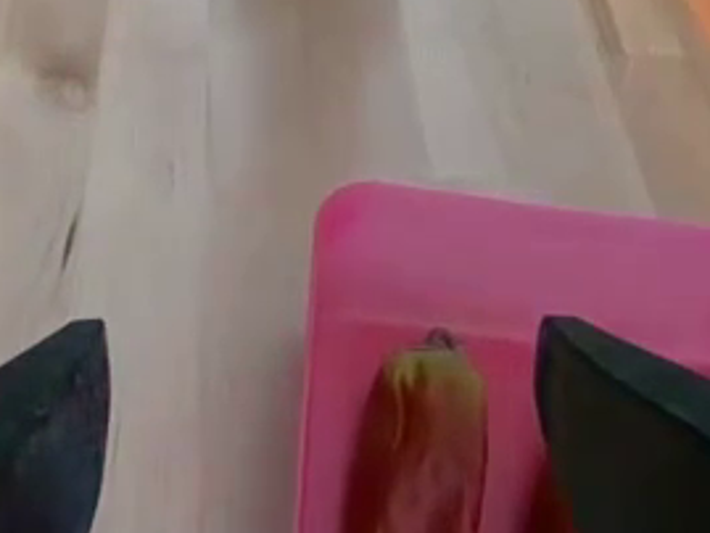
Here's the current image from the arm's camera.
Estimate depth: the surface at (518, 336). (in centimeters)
About 32.4 cm from the camera.

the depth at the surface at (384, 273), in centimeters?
The surface at (384, 273) sits about 29.6 cm away.

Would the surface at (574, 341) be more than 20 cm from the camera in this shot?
No.

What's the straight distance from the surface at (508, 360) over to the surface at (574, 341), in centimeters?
The distance is about 22.1 cm.

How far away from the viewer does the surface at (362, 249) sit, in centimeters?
Approximately 28.6 cm.

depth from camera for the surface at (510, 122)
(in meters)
0.391 m, roughly.

